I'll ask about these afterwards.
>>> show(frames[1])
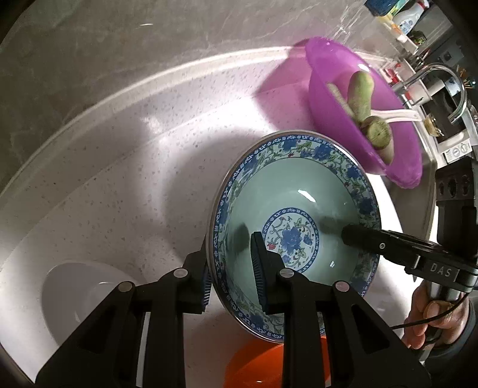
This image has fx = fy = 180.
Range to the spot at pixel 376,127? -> 14.6 cm
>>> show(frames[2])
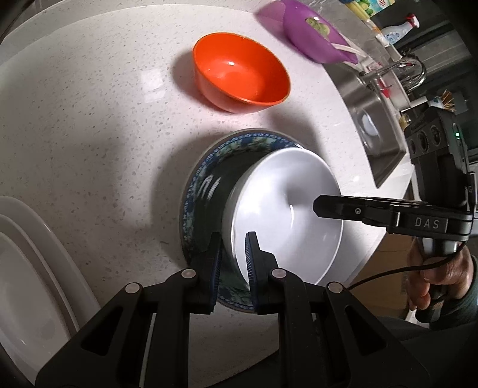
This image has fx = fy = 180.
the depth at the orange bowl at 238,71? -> 20.7 cm
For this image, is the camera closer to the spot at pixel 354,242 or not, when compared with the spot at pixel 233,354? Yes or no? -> no
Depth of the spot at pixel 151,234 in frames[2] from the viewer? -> 16.8 cm
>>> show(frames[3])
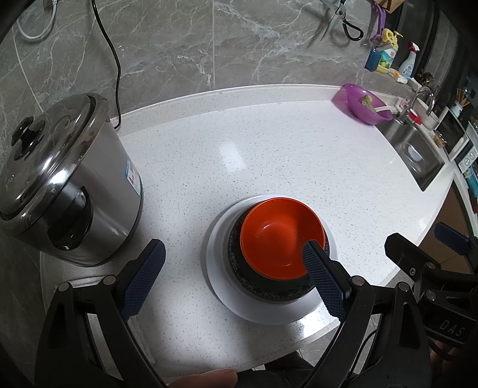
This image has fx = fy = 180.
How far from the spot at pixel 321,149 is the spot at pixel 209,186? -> 24.8 cm
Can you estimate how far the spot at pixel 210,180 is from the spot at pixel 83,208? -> 20.0 cm
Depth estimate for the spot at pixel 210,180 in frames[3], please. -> 29.6 cm
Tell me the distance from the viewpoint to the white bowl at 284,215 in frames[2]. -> 18.4 cm
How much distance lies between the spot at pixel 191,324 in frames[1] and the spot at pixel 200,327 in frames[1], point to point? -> 1.0 cm
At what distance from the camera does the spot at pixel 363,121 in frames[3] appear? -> 47.2 cm
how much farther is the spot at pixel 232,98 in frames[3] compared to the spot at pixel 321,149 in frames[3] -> 7.1 cm
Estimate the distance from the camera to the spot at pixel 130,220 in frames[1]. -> 15.2 cm
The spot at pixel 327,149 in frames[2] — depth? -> 29.0 cm
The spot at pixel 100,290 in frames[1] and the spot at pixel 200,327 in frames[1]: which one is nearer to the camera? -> the spot at pixel 100,290 in frames[1]
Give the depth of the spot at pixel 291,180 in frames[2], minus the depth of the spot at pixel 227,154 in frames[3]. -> -15.9 cm
